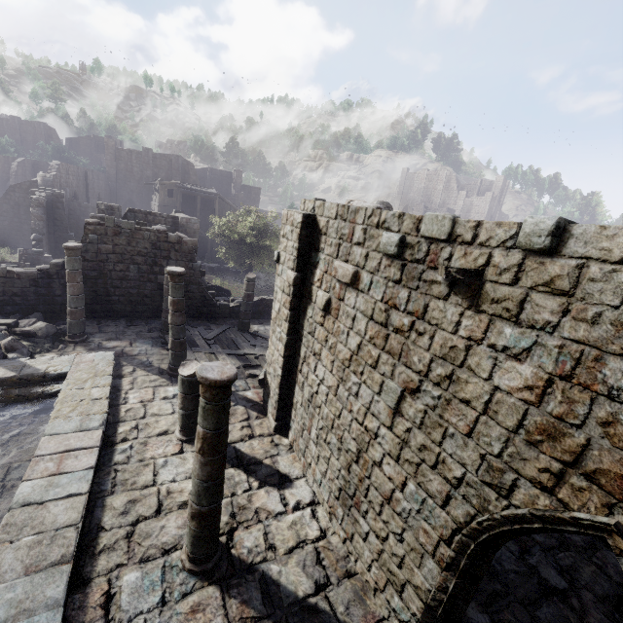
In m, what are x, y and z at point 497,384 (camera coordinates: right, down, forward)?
(2.31, 0.91, 3.86)

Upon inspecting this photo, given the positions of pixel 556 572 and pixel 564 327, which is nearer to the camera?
pixel 564 327

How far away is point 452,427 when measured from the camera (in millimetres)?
4422

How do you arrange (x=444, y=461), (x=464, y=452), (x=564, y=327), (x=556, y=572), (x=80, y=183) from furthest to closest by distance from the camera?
1. (x=80, y=183)
2. (x=556, y=572)
3. (x=444, y=461)
4. (x=464, y=452)
5. (x=564, y=327)

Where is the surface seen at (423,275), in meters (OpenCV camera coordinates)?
(1.77, -0.56, 4.91)

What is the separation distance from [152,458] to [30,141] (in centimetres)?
8218

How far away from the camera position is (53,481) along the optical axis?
6504 millimetres

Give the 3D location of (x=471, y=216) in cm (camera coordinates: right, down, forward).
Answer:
(3300, -1956, 6419)

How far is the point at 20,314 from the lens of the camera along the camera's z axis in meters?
13.4

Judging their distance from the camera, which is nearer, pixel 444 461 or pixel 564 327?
pixel 564 327

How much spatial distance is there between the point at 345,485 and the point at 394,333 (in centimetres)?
363

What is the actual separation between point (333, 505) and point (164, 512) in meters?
3.64

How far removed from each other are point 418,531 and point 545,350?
351 cm

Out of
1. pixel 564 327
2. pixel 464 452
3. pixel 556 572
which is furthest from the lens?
pixel 556 572

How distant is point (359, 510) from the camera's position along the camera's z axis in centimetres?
622

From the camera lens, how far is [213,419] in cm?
487

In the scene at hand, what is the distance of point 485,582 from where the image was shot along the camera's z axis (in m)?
6.36

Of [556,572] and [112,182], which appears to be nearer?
[556,572]

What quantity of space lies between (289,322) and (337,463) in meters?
3.64

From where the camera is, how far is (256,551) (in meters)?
6.24

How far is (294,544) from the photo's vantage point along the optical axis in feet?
21.4

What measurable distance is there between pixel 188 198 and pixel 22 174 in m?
23.6

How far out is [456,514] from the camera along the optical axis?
434 centimetres
